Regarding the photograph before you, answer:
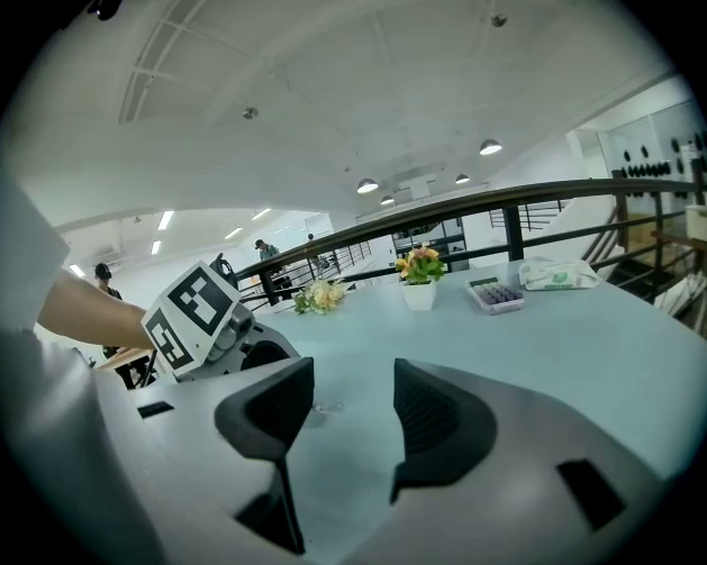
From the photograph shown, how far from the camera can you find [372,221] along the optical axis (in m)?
0.716

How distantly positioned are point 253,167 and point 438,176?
5.207 metres

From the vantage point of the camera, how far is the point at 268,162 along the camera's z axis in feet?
8.139

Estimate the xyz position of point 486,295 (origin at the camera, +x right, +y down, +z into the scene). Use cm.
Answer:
(27.3, 2.9, 29.8)

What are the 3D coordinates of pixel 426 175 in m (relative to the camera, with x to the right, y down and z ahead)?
(2.372, -3.451, 4.688)

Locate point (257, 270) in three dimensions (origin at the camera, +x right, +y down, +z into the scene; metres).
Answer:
(-0.641, -0.081, 1.048)

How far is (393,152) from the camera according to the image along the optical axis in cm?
370.2

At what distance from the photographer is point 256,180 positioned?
8.067ft

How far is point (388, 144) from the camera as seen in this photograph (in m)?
3.399

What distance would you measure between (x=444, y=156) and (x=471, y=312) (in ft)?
18.253

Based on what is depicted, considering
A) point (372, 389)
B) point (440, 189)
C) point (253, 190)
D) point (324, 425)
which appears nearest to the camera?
point (324, 425)

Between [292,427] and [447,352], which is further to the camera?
[447,352]

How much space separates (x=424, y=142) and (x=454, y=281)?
4.811 meters

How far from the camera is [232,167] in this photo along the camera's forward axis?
1987mm

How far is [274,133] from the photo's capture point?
2.203 metres

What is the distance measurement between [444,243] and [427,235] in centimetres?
74.1

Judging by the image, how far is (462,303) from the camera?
1.144 ft

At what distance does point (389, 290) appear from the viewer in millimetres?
590

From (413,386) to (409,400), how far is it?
0.011 metres

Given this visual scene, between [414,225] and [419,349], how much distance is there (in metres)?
0.550

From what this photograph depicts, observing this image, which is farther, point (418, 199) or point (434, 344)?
point (418, 199)

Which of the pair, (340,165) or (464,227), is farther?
(464,227)

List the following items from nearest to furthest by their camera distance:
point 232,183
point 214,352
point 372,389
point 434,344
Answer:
point 214,352 < point 372,389 < point 434,344 < point 232,183
